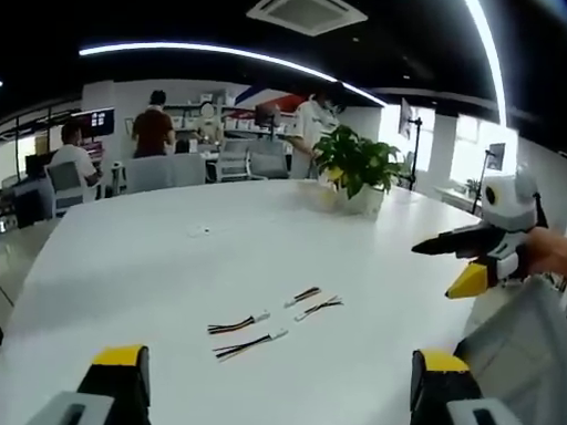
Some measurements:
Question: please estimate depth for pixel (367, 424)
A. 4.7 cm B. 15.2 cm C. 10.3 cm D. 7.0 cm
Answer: B

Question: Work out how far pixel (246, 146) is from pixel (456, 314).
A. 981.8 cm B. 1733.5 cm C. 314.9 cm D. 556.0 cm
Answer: C

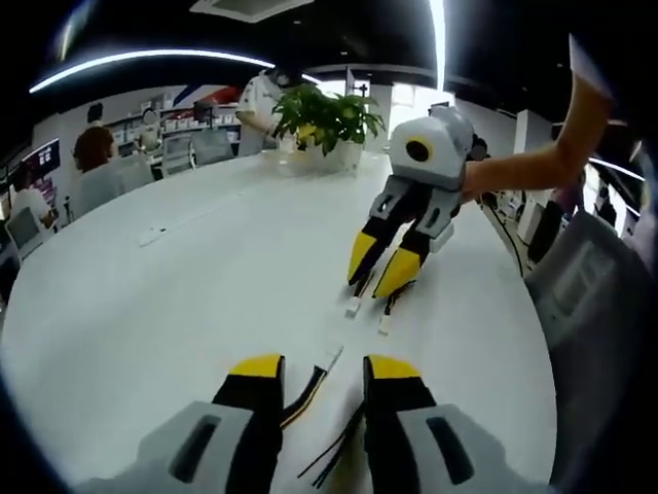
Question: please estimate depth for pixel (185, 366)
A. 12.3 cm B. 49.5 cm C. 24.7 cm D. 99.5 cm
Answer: A

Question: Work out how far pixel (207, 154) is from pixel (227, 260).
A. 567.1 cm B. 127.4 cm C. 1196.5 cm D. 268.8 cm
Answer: D

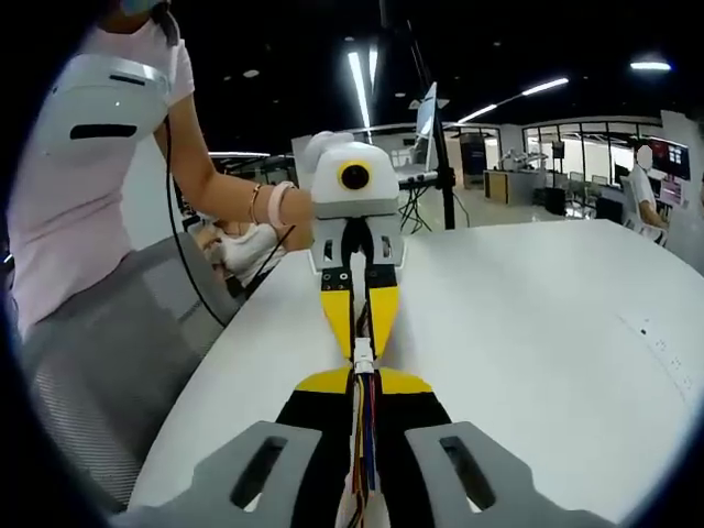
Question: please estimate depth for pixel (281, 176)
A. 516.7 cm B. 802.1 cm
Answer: A

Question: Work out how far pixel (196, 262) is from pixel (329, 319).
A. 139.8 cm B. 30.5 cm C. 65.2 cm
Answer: B

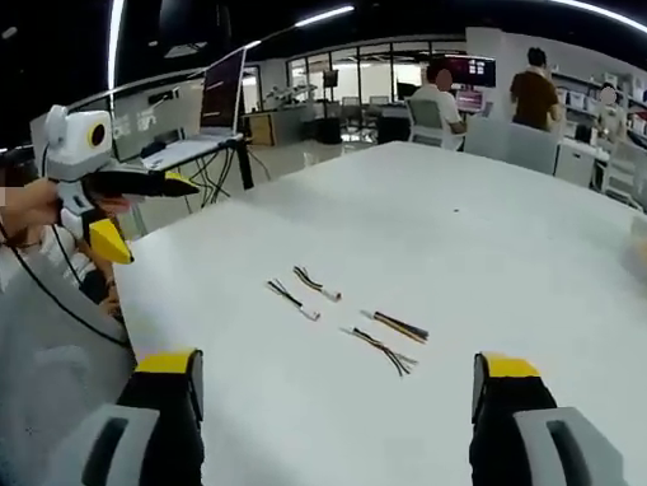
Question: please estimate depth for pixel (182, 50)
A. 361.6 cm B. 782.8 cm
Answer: A

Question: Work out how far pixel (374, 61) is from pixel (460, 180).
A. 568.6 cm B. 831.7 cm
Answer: A

